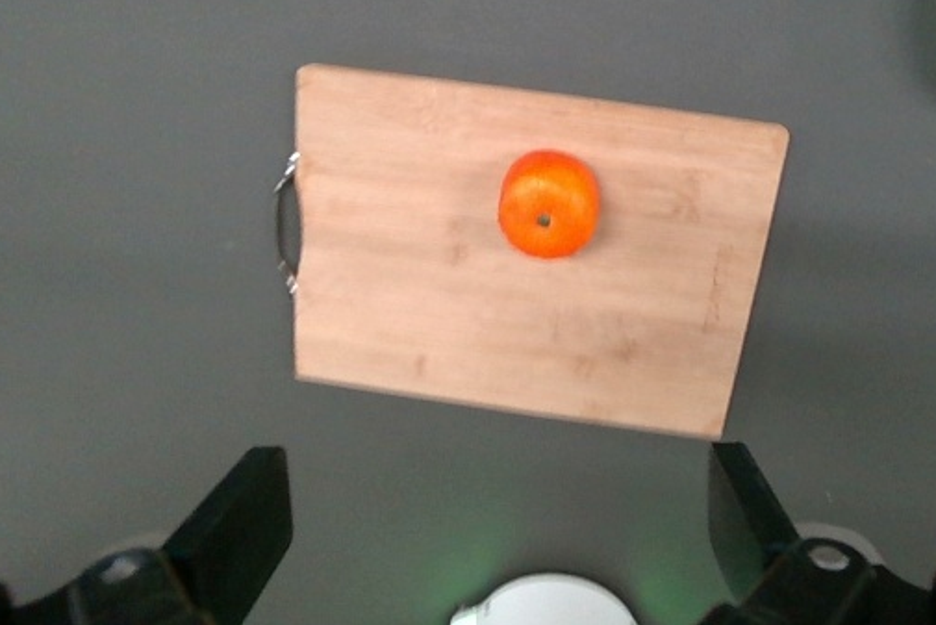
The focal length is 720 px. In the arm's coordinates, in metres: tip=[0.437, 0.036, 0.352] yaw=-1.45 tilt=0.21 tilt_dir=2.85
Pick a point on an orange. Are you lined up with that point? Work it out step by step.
Orange: pixel (551, 188)
Spot straight below the gripper: (569, 190)
Error right in the picture ≈ -0.011 m
Error up in the picture ≈ 0.002 m
Picture right, in the arm's axes = (cos(yaw), sin(yaw)) = (cos(-1.45), sin(-1.45)) = (0.121, -0.993)
Picture up, in the arm's axes = (-sin(yaw), cos(yaw)) = (0.993, 0.121)
Move = error right × picture right + error up × picture up = -0.011 × (0.121, -0.993) + 0.002 × (0.993, 0.121) = (0.001, 0.011) m
Goal = tip + move = (0.437, 0.036) + (0.001, 0.011) = (0.438, 0.047) m
Length of the move = √(0.001² + 0.011²) = 0.011 m
Lined up (within 0.02 m)? 0.011 < 0.02, so yes
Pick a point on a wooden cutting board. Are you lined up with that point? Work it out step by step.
Wooden cutting board: pixel (416, 303)
Spot straight below the gripper: (569, 190)
Error right in the picture ≈ -0.117 m
Error up in the picture ≈ -0.099 m
Picture right, in the arm's axes = (cos(yaw), sin(yaw)) = (cos(-1.45), sin(-1.45)) = (0.121, -0.993)
Picture up, in the arm's axes = (-sin(yaw), cos(yaw)) = (0.993, 0.121)
Move = error right × picture right + error up × picture up = -0.117 × (0.121, -0.993) + (-0.099) × (0.993, 0.121) = (-0.112, 0.104) m
Goal = tip + move = (0.437, 0.036) + (-0.112, 0.104) = (0.325, 0.140) m
Length of the move = √((-0.112)² + 0.104²) = 0.153 m
Lined up (within 0.02 m)? 0.153 ≥ 0.02, so no
